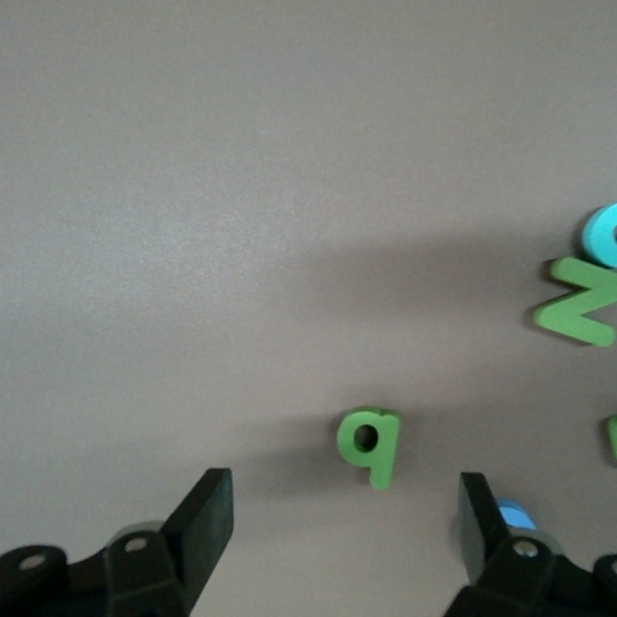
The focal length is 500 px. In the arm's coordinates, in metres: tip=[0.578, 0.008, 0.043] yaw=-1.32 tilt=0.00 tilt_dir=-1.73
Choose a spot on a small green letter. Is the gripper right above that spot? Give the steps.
Small green letter: pixel (374, 453)
Spot straight below the gripper: (351, 460)
Gap right in the image ≈ 0.010 m
Gap up in the image ≈ 0.003 m
Image right, in the arm's axes = (cos(yaw), sin(yaw)) = (cos(-1.32), sin(-1.32)) = (0.248, -0.969)
Image up, in the arm's axes = (-sin(yaw), cos(yaw)) = (0.969, 0.248)
Move = gap right * image right + gap up * image up = 0.010 * (0.248, -0.969) + 0.003 * (0.969, 0.248) = (0.005, -0.009) m
New position = tip + move = (0.578, 0.008) + (0.005, -0.009) = (0.583, -0.001) m
Length of the move = sqrt(0.005^2 + (-0.009)^2) = 0.010 m
Lined up (within 0.02 m)? 0.010 < 0.02, so yes
